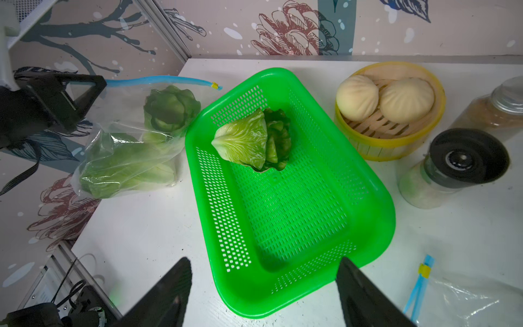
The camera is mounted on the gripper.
### Does the green basket near (255, 308) have a width larger than 60 centimetres?
no

### How far is the green basket near (255, 308) from where the picture was taken? A rough figure will do. Answer in a sentence.
Its depth is about 24 centimetres.

